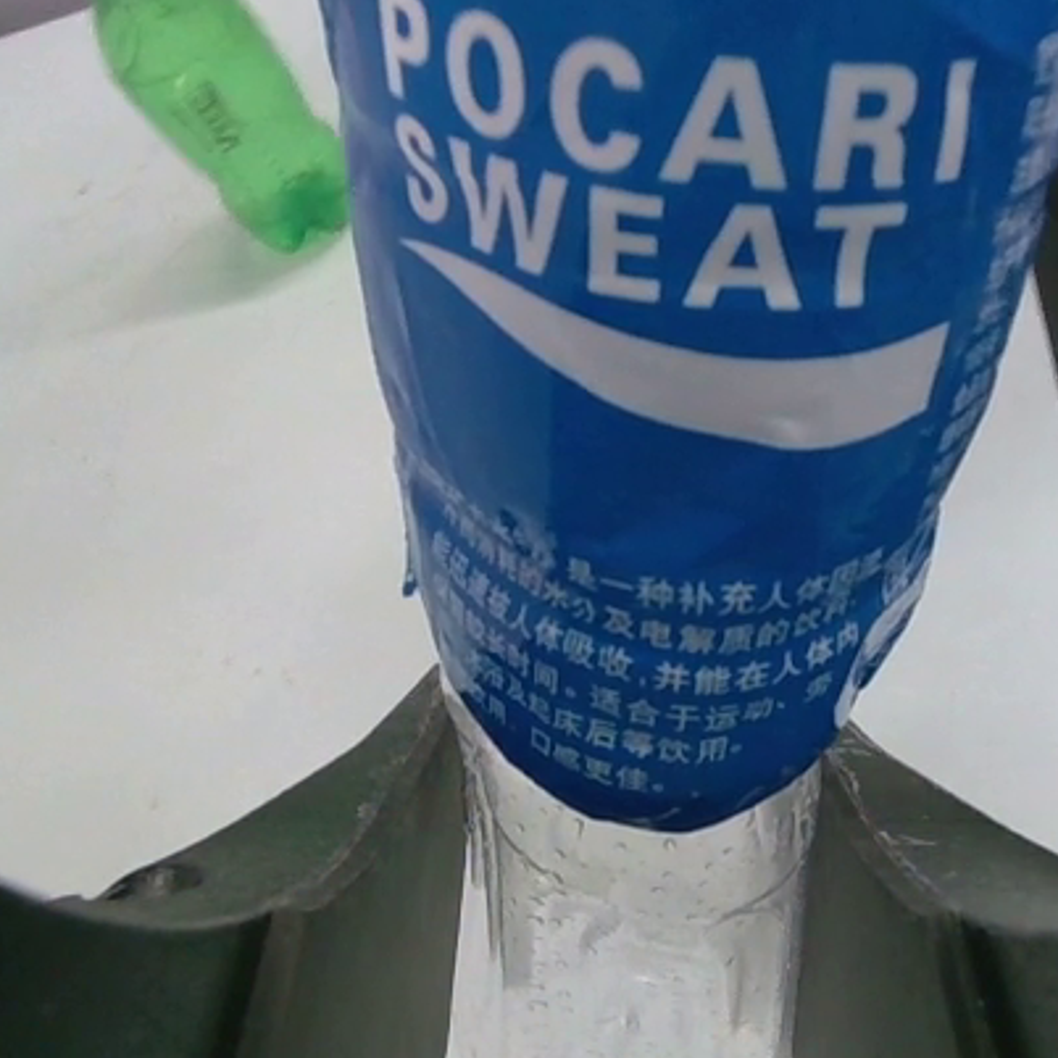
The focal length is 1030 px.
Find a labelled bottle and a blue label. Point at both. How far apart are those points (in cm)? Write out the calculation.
Labelled bottle: at (188, 51), depth ≈ 39.4 cm
Blue label: at (701, 182), depth ≈ 6.1 cm
Gap across the image ≈ 25.1 cm
Depth gap = 39.4 − 6.1 = 33.3 cm
Total distance = √(gap across the image² + depth gap²) = √(25.1² + 33.3²) = 41.7 cm
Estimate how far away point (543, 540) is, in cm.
8.0
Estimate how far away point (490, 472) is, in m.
0.078
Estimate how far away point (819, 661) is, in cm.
9.1
